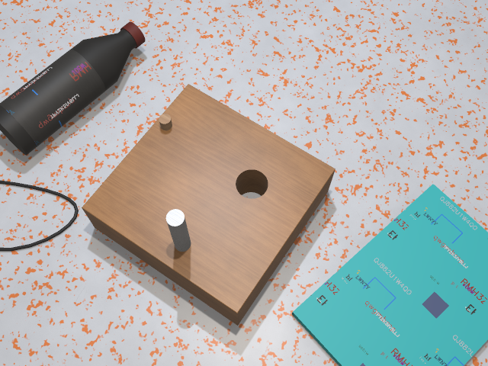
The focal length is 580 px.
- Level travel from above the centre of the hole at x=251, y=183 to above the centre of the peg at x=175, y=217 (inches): 4 inches
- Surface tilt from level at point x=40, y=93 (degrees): 12°
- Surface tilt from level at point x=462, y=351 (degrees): 0°
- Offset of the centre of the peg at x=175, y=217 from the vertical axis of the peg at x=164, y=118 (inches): 5 inches
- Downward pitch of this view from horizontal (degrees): 65°
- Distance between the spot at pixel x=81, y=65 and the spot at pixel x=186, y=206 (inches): 8 inches
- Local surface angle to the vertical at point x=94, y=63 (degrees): 57°
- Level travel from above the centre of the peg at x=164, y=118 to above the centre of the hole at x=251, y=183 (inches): 5 inches
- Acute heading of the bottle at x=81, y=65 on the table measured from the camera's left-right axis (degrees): 47°
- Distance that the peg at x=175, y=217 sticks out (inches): 3 inches
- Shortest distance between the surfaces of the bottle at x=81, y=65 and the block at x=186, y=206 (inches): 4 inches
